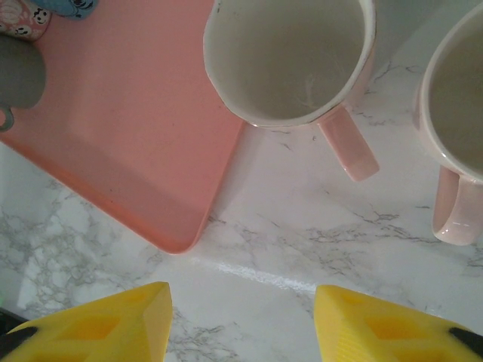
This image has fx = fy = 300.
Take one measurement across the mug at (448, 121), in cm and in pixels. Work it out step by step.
True span ≈ 9.6 cm
Opposite edges: (448, 33), (448, 242)
Apparent span = 242 - 33 = 209 px
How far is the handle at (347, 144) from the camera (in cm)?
13.5
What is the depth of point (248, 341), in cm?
29.2
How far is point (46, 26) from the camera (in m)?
0.35
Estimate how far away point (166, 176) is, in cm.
30.6
